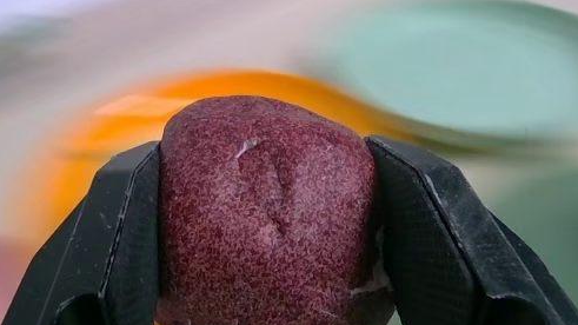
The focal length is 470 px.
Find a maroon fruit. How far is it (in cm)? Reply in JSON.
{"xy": [274, 287], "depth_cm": 7.7}
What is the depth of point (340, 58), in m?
0.340
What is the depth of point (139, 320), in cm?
7.0
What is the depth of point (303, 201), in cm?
8.2
